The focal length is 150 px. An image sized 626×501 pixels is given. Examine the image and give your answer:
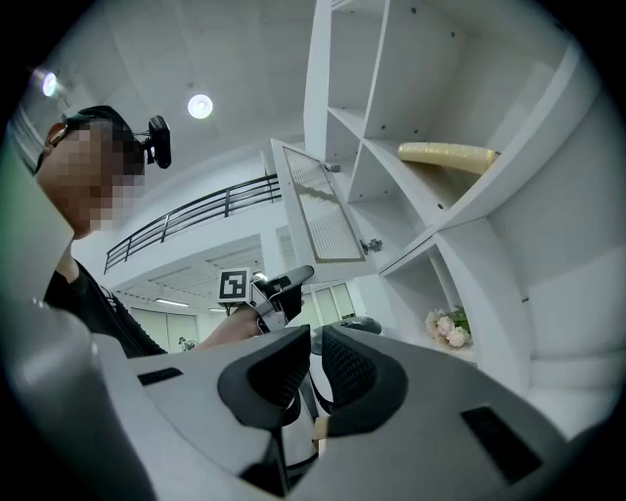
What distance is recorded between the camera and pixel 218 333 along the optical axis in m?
0.23

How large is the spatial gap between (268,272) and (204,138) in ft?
12.89

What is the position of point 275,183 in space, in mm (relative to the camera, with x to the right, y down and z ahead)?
(-777, -1338, 2671)

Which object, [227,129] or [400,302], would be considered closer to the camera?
[400,302]

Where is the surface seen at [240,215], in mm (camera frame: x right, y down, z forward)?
(-1142, -552, 2069)

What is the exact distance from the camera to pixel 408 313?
1.398ft

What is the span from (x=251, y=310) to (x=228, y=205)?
283.5 cm

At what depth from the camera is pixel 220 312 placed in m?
5.85

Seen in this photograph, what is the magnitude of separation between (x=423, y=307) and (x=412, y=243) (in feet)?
0.97

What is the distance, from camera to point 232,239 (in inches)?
76.86

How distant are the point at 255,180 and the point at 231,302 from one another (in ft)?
10.10

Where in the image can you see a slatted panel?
(322,211)

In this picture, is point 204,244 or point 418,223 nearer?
point 418,223

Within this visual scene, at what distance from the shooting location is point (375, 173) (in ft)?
1.61

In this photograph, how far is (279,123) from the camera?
2960 mm

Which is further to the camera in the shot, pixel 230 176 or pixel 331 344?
pixel 230 176

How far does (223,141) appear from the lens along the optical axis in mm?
2862

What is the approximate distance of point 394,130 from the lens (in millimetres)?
331
